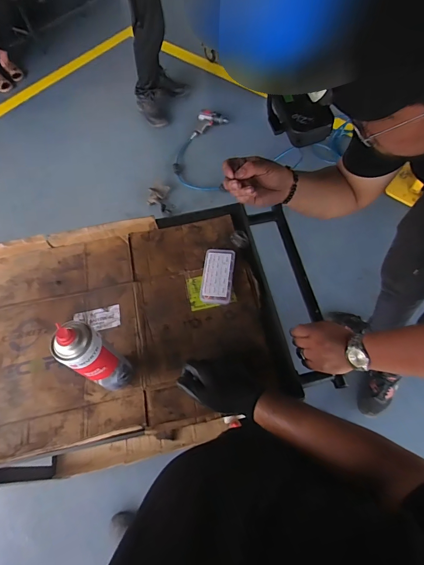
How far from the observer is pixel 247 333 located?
0.70m

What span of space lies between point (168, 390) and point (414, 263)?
76.0 cm

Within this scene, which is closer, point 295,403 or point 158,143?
point 295,403

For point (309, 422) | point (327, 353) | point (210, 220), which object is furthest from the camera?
point (210, 220)

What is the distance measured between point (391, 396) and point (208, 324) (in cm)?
112.9

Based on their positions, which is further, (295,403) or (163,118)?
(163,118)

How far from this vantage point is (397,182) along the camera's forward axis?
5.885 feet

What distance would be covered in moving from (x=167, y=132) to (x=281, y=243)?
5.997ft

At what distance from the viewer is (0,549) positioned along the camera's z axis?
1274 mm

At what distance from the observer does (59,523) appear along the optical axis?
4.157 ft

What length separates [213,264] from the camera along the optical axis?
755 mm

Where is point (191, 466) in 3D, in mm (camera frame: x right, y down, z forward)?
(-25, 221, 415)

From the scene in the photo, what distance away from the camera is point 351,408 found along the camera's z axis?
147.8cm

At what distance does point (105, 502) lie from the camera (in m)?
1.26

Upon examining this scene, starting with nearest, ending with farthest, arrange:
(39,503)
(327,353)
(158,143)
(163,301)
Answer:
1. (327,353)
2. (163,301)
3. (39,503)
4. (158,143)

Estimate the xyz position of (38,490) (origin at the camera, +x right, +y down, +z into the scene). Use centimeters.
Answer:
(-65.4, 78.2, 131.0)

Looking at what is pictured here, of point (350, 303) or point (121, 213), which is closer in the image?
point (350, 303)

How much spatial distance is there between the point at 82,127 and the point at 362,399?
243.7 cm

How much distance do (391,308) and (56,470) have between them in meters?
1.35

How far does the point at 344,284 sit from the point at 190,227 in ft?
3.85

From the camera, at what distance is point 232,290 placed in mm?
740

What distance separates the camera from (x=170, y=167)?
7.193 ft

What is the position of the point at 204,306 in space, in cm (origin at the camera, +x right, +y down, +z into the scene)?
(-1.7, 5.1, 73.5)
